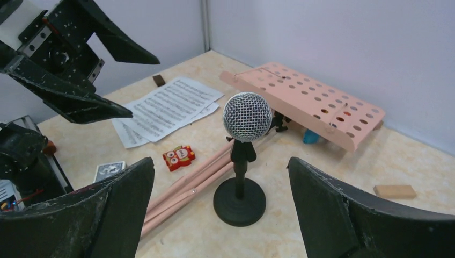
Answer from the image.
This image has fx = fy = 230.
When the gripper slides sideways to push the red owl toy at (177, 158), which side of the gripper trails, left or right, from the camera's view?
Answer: Right.
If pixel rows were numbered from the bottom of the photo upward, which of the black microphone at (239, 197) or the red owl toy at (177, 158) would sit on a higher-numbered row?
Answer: The red owl toy.
